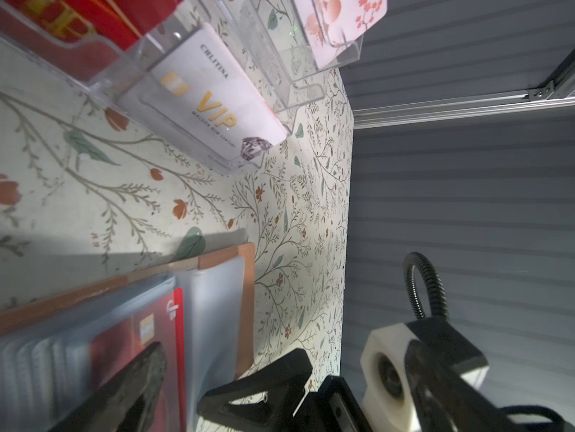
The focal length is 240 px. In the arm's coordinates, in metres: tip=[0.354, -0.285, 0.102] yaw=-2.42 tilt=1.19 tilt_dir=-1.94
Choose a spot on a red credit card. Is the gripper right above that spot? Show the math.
Red credit card: pixel (155, 324)
Spot straight below the gripper: (160, 325)
Gap right in the image ≈ -0.004 m
Gap up in the image ≈ 0.002 m
Image right, in the arm's axes = (cos(yaw), sin(yaw)) = (cos(-2.42), sin(-2.42)) = (-0.751, -0.661)
Image up, in the arm's axes = (-sin(yaw), cos(yaw)) = (0.661, -0.751)
Move = gap right × image right + gap up × image up = -0.004 × (-0.751, -0.661) + 0.002 × (0.661, -0.751) = (0.004, 0.001) m
Target = tip + move = (0.354, -0.285) + (0.004, 0.001) = (0.358, -0.284) m
Distance to move = √(0.004² + 0.001²) = 0.004 m
Lined up (within 0.02 m)? 0.004 < 0.02, so yes
